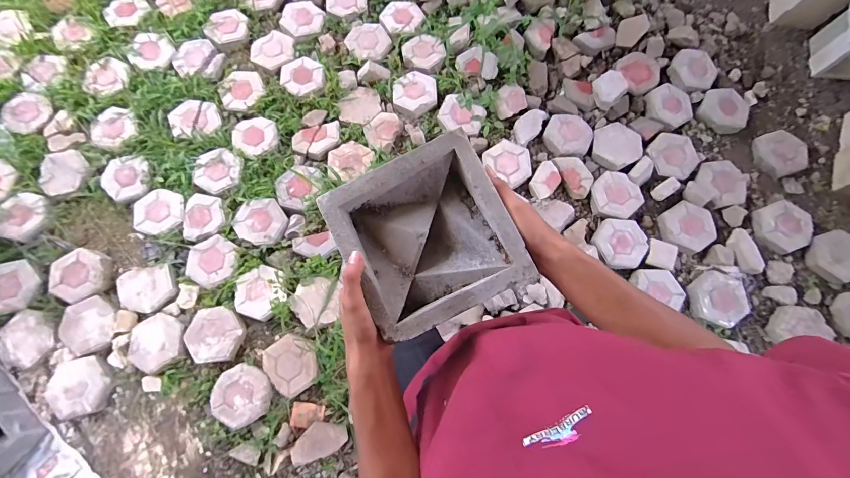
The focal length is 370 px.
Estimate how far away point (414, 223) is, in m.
0.426
